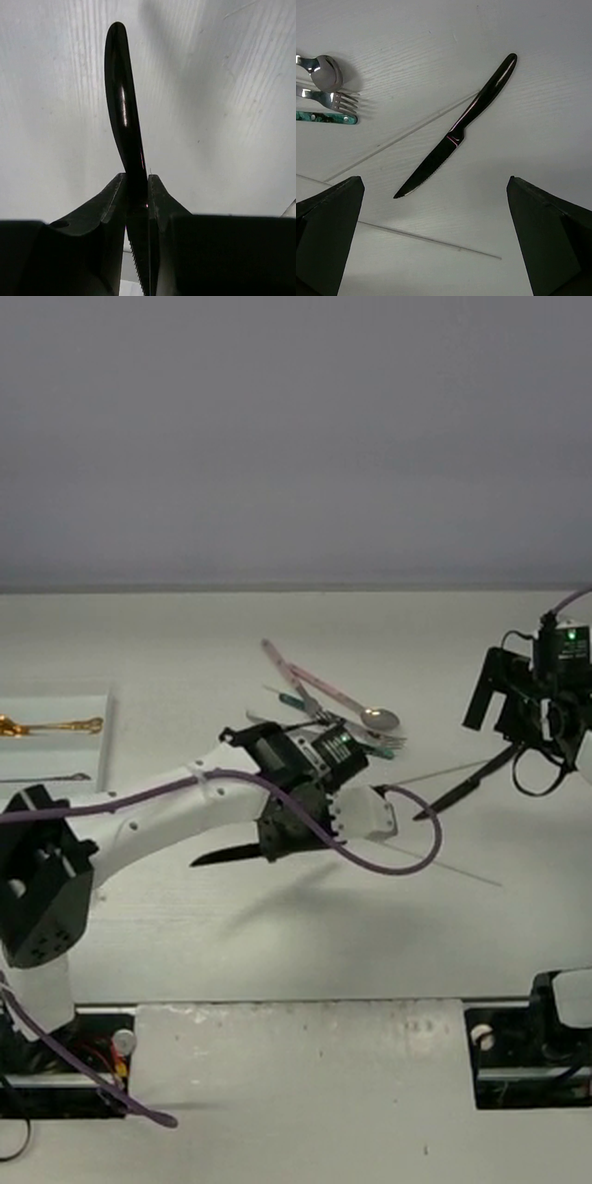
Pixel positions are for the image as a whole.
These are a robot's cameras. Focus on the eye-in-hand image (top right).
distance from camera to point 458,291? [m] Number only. 0.331
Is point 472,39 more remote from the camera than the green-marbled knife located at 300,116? nope
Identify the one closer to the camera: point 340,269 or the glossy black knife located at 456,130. point 340,269
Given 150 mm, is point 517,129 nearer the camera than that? nope
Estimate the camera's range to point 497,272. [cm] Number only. 31.6
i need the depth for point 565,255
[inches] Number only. 3.3
